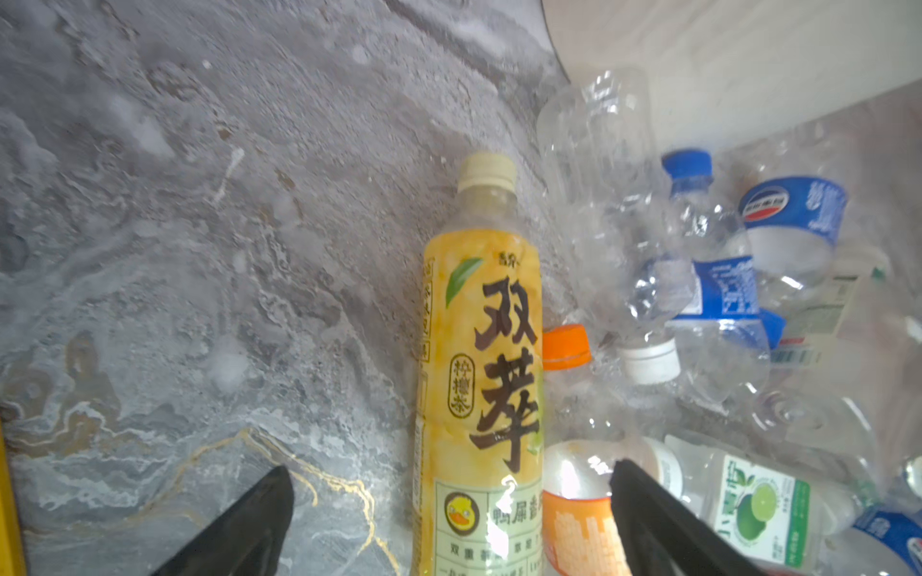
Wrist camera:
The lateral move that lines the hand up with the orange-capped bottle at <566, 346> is 6.1 cm right.
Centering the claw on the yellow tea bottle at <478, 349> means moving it 1.3 cm right and 0.9 cm up.
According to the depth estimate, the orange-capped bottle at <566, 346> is 16.6 cm from the camera.
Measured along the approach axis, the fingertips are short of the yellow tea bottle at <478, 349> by 5.0 cm.
